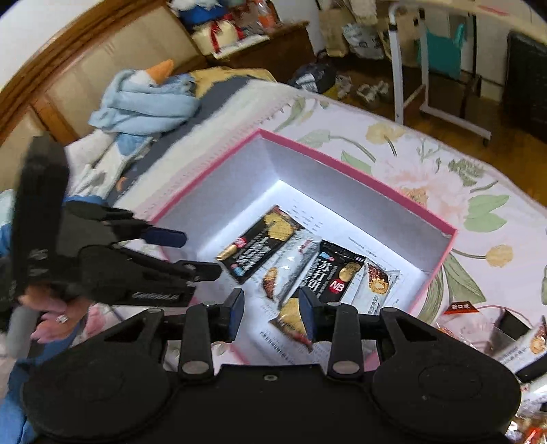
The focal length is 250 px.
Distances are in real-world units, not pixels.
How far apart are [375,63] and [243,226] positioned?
5.086ft

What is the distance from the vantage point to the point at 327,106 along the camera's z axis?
1.726 ft

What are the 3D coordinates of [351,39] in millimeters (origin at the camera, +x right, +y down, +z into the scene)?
(458, -1118, 1062)

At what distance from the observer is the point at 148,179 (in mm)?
600

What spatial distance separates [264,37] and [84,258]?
1.03 meters

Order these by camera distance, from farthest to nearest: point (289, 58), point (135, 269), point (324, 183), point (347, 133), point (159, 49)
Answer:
point (289, 58) > point (159, 49) > point (347, 133) > point (324, 183) > point (135, 269)

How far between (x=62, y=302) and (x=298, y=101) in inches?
24.72

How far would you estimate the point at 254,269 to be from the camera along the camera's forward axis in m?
0.34

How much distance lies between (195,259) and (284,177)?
18.8 cm

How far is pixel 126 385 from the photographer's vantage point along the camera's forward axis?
0.147 feet

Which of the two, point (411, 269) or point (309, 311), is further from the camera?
point (411, 269)

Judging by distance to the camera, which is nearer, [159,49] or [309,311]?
[309,311]

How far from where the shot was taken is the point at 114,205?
1.993 feet

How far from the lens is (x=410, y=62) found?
3.037 feet

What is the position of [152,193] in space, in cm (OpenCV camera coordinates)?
(-28.2, -10.4, 55.9)

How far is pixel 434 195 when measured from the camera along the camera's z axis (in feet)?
1.04

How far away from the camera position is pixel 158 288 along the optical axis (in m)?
0.16

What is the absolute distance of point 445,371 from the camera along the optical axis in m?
0.05

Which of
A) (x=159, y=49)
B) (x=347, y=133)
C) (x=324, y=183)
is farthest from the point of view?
(x=159, y=49)

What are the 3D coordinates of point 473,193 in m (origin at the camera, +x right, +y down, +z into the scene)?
(0.306, -0.066, 0.290)

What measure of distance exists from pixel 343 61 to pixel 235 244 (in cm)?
162.2

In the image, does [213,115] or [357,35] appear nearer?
[213,115]

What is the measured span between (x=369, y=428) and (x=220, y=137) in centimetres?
64.1
